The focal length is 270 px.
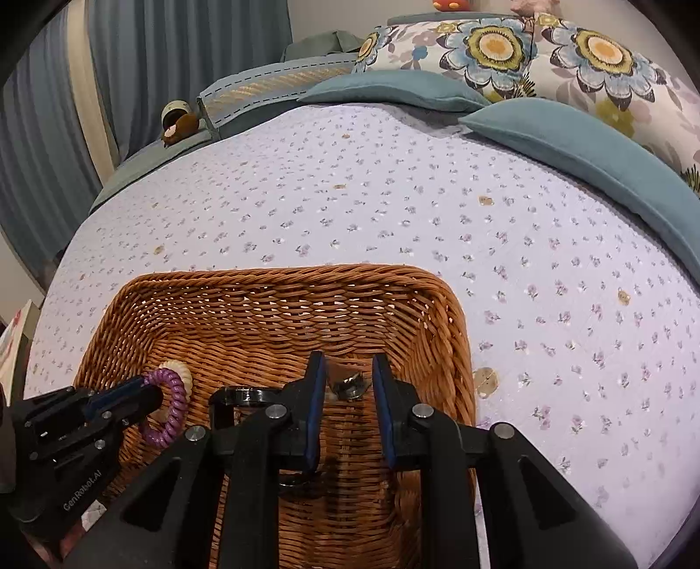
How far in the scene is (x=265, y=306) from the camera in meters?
0.18

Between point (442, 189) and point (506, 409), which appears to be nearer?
point (506, 409)

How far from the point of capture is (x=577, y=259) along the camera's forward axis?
0.748 ft

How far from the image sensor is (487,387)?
0.527 ft

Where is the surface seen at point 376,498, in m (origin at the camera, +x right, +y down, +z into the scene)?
(0.016, 0.117, 0.119)

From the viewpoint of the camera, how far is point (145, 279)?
196 millimetres

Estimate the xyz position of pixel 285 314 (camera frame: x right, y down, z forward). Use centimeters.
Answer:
(-4.3, 1.6, 18.0)

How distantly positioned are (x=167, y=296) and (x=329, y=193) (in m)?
0.26

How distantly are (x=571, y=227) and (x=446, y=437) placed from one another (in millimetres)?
348

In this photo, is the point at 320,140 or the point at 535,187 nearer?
the point at 535,187

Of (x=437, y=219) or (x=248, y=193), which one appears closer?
(x=437, y=219)

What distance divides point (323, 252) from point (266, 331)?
0.11 m

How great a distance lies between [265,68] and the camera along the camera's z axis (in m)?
0.75

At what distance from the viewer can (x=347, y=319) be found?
0.17m

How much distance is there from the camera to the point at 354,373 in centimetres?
16.6

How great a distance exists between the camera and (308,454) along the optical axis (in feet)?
0.21

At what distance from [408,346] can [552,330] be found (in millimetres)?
153

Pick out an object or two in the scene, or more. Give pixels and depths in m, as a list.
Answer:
- brown wicker basket [393,298]: 0.159 m
